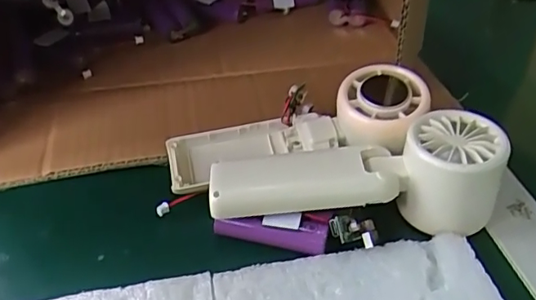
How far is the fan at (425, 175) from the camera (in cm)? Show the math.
Edge pixels: (209, 171), (504, 171)
True size ~ 16.7 cm
Size in pixels = 504 - 209 = 295 px
Focal length ~ 540 px
Depth = focal length * true size / size in pixels = 540 * 16.7 / 295 = 30.6 cm
